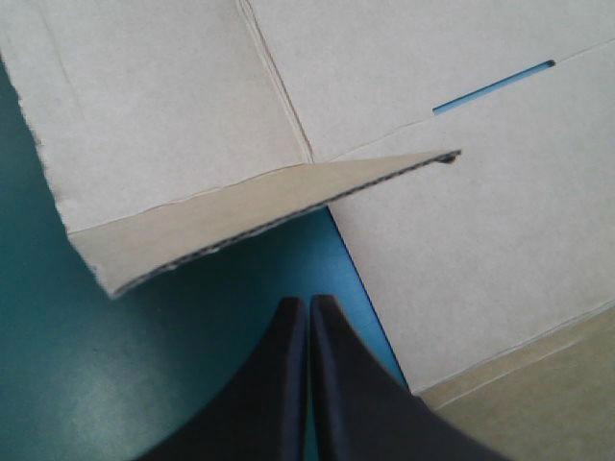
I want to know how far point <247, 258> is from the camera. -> 19.8 cm
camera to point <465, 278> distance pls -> 19.7 cm
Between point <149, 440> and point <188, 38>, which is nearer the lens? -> point <149, 440>
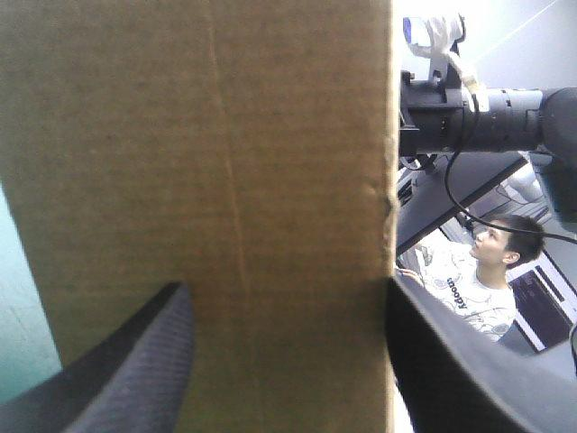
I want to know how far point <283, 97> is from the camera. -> 10.1 cm
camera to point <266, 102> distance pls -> 10.2 cm
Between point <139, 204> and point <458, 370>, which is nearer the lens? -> point <458, 370>
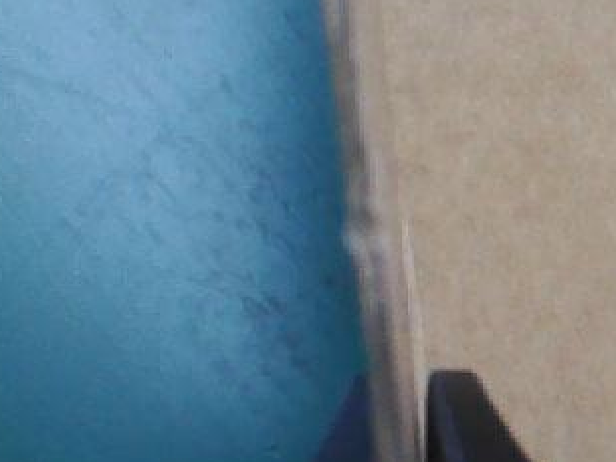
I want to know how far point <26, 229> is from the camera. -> 32.5 cm
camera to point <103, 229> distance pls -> 32.5 cm
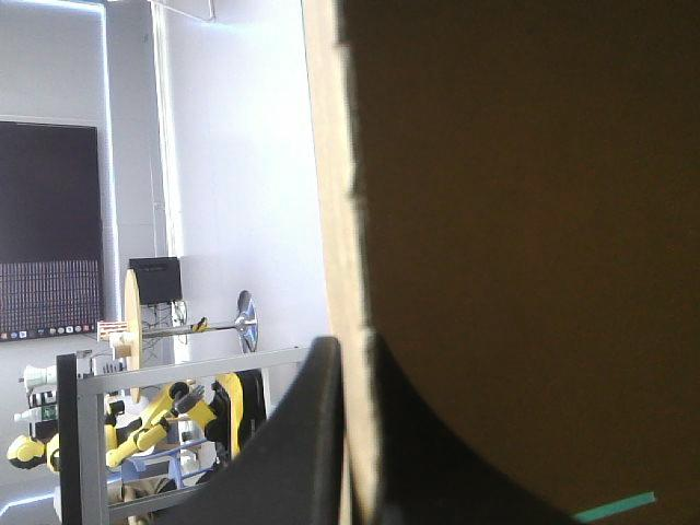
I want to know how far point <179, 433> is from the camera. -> 364.6 cm
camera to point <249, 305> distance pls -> 320.1 cm
